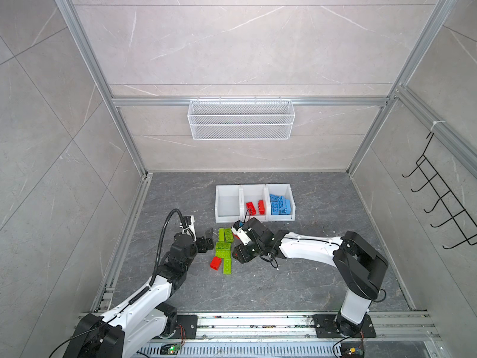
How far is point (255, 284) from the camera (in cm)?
84.5
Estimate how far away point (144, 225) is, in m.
1.014
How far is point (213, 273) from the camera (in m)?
0.870
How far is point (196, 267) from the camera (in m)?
0.888
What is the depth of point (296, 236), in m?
0.622
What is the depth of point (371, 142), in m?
1.095
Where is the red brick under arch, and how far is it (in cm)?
(261, 204), 105.4 cm
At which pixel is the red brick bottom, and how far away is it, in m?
(252, 209), 1.049 m
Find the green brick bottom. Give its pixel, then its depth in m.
(227, 263), 0.892 m
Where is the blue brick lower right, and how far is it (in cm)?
(279, 205), 102.2 cm
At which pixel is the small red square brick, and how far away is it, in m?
(215, 261), 0.889 m
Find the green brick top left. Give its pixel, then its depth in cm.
(221, 231), 95.6 cm
